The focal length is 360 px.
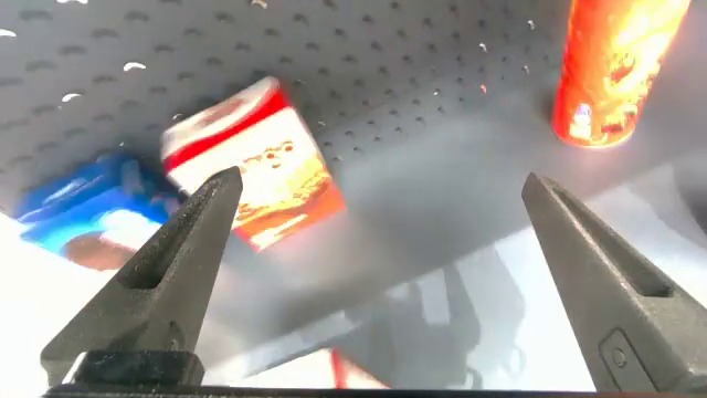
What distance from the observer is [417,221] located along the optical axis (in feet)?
1.125

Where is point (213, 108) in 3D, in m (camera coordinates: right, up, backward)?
(-0.116, 0.079, -0.299)

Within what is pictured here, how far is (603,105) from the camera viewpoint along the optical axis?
28.8 cm

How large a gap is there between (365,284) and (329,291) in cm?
3.3

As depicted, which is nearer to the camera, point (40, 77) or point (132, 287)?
point (132, 287)

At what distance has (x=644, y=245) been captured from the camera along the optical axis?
27.4 cm

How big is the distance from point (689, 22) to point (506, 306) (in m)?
0.396

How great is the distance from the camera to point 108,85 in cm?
27.3

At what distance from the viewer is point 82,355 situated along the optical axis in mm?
62

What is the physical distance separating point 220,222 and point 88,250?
278 mm

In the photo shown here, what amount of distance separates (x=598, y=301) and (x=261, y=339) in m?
0.292

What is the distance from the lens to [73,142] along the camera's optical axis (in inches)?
11.57

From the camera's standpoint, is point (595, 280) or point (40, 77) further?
point (40, 77)

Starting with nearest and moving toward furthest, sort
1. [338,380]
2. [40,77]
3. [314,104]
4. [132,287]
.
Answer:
[132,287], [338,380], [40,77], [314,104]

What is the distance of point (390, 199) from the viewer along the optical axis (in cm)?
36.7

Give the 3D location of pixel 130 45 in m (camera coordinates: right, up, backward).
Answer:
(-0.162, 0.114, -0.259)

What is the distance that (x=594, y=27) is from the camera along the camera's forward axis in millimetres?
248

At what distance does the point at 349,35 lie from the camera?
0.306 meters

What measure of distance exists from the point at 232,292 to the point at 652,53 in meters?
0.396

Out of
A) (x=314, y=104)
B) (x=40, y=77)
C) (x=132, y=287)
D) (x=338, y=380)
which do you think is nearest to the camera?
(x=132, y=287)

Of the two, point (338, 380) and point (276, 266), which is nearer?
point (338, 380)

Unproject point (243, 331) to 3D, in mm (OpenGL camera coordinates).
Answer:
(-101, -117, -331)

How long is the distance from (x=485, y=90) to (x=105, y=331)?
405 mm
